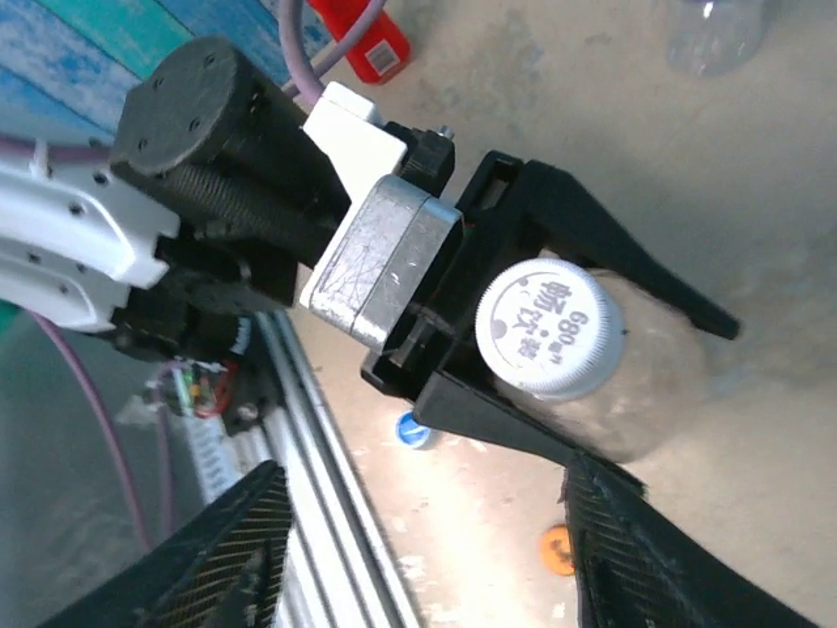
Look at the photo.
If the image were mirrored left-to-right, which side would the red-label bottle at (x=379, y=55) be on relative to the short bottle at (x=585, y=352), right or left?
right

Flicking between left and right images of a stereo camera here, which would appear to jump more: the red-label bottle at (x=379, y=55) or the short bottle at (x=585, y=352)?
the short bottle

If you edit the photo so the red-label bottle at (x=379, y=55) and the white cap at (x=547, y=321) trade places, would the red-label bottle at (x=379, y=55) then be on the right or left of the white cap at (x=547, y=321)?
right

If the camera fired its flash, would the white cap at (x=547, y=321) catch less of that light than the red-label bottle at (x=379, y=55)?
no

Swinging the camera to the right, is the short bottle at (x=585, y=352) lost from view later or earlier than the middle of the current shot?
later

